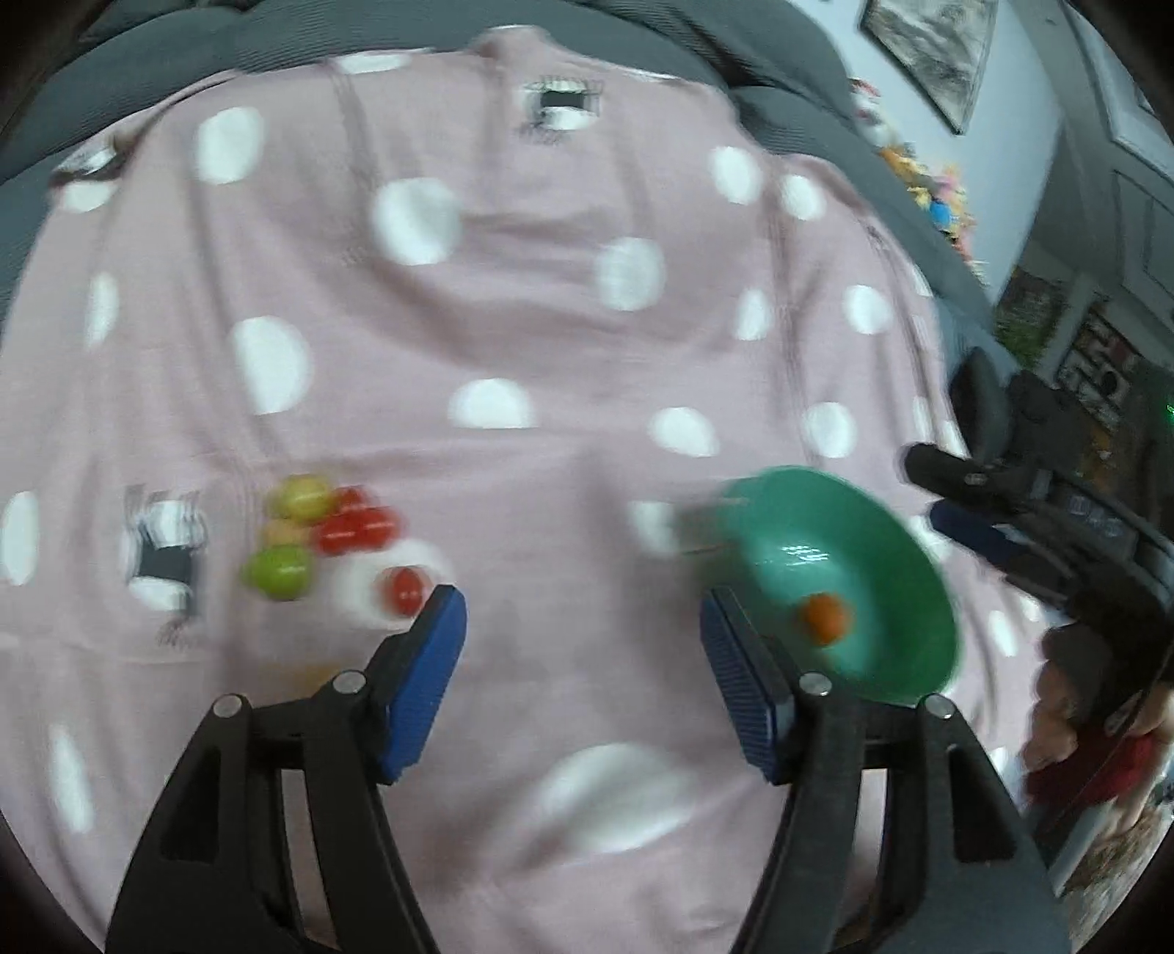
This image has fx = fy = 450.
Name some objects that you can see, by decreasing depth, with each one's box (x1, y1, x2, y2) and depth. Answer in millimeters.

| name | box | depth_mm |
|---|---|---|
| green plastic bowl | [717, 467, 960, 705] | 354 |
| orange ball | [801, 592, 853, 647] | 274 |
| small red tomato | [335, 486, 372, 514] | 270 |
| small red tomato | [353, 507, 402, 551] | 262 |
| green fruit | [273, 474, 337, 525] | 254 |
| small red tomato | [313, 514, 358, 556] | 251 |
| small red tomato | [378, 567, 431, 617] | 232 |
| green fruit | [244, 545, 313, 601] | 212 |

